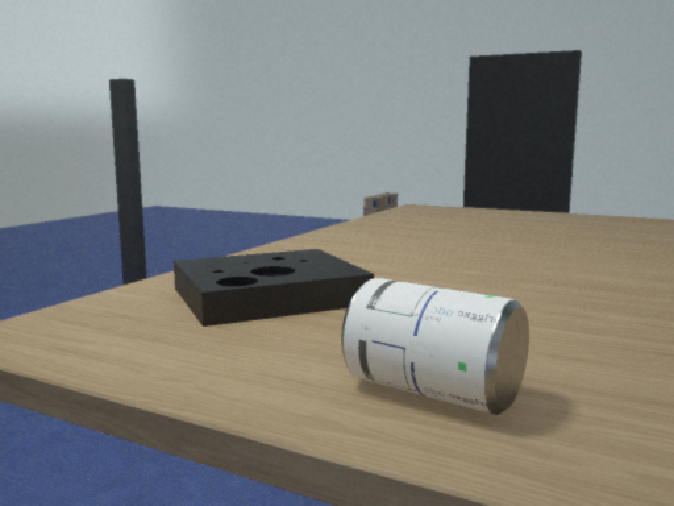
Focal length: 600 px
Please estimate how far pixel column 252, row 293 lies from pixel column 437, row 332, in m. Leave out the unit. 0.25
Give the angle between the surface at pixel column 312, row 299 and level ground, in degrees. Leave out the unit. 90
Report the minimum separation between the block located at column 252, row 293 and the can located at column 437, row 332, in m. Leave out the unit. 0.15
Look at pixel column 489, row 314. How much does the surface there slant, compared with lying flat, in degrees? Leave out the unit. 29
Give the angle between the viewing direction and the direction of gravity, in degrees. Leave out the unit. 79
